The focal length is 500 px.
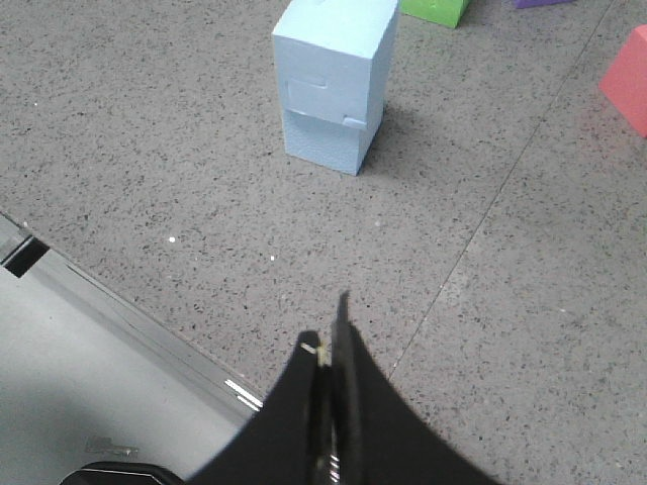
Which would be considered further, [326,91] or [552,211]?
[552,211]

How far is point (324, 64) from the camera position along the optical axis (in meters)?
0.292

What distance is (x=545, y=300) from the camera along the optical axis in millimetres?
332

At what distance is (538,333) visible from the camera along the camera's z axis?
32.1 cm

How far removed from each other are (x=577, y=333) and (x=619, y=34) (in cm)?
30.2

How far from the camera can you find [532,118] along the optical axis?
1.345ft

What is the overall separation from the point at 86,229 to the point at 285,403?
321 mm

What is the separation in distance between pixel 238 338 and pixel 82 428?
79.5 cm

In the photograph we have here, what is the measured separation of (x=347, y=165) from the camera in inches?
14.68

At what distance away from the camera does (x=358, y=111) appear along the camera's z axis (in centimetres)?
31.7

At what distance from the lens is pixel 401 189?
1.232 ft

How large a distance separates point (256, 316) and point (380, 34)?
0.189 m

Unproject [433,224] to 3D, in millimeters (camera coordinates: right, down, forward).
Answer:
(82, -4, 361)

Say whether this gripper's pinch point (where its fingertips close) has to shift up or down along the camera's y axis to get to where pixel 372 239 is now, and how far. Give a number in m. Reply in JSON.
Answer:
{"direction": "up", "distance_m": 0.025}

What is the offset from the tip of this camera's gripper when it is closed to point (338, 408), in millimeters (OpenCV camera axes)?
(0, 2, -22)

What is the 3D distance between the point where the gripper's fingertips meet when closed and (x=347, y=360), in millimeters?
22

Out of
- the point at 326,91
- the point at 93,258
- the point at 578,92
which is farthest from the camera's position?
the point at 578,92

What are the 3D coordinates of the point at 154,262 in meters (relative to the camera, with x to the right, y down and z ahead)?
(-0.115, 0.022, 0.345)

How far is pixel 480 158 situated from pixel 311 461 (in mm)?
356

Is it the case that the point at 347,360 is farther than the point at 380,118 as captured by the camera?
No

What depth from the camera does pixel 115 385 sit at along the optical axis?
98.2 cm

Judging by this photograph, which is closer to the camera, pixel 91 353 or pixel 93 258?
pixel 93 258

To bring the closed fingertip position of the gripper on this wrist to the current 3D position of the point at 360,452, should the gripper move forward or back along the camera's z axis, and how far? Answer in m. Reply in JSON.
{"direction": "back", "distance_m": 0.048}

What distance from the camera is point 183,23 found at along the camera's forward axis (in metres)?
0.465

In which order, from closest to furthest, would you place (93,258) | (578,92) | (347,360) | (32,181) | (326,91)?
(347,360) < (326,91) < (93,258) < (32,181) < (578,92)

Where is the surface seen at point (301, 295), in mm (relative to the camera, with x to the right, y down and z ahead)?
(-12, 43, 334)
